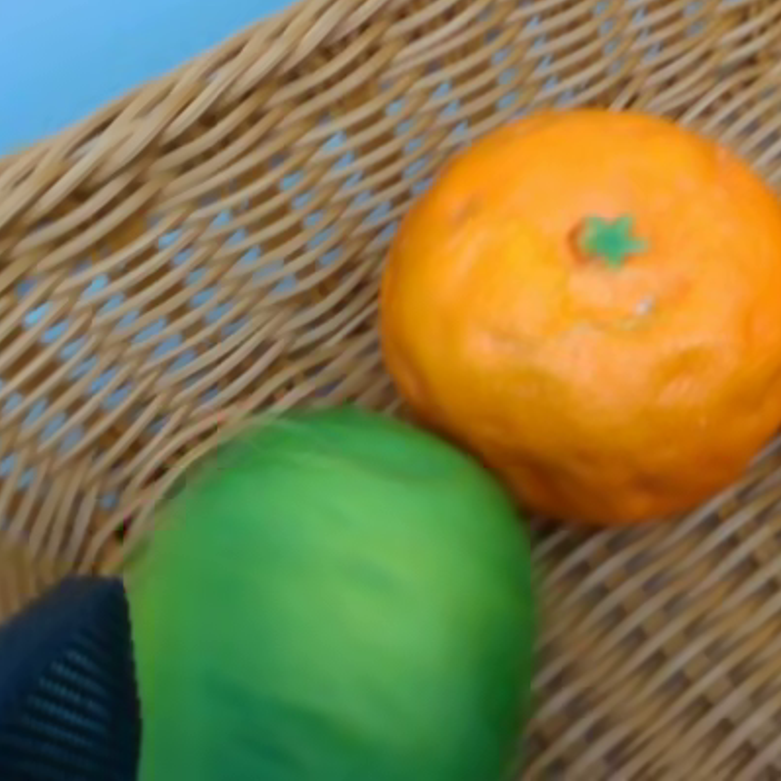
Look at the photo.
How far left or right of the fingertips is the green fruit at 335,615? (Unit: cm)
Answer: I'd say 2.2 centimeters to the left.
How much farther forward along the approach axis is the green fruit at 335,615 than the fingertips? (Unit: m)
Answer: 0.025 meters ahead.
